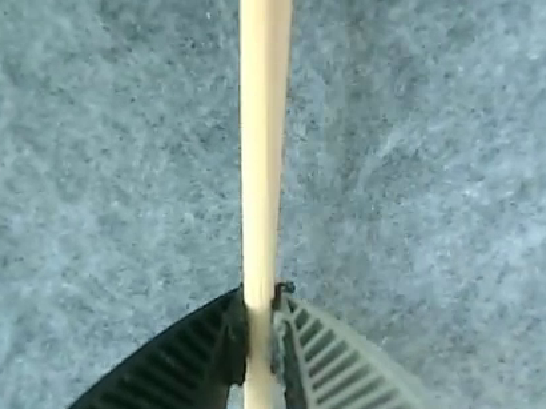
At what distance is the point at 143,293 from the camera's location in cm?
14.2

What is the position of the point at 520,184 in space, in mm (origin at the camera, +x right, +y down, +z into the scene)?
(51, -4, 123)

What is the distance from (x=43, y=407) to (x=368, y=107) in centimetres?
11.4

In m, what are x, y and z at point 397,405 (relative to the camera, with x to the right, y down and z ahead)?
(0.019, 0.031, 0.092)

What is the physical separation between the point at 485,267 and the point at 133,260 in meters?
0.08

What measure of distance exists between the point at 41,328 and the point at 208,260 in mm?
47

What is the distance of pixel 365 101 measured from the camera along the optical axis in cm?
12.0

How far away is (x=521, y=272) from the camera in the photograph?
0.429ft

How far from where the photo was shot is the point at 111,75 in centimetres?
12.3

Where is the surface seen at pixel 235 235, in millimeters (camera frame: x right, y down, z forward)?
(-8, 7, 134)

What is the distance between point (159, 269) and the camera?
0.458ft

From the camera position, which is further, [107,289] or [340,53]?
[107,289]

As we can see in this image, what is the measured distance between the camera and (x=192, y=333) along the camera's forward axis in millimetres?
112

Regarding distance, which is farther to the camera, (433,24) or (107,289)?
(107,289)

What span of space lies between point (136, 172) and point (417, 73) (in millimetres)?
62

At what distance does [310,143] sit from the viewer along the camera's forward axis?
124 mm

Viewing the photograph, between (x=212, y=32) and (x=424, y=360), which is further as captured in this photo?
(x=424, y=360)

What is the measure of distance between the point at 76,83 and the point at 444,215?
0.267 ft

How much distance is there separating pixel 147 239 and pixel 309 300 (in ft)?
0.13

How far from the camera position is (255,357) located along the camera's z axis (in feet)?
0.42

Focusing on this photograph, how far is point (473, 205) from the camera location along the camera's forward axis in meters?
0.13
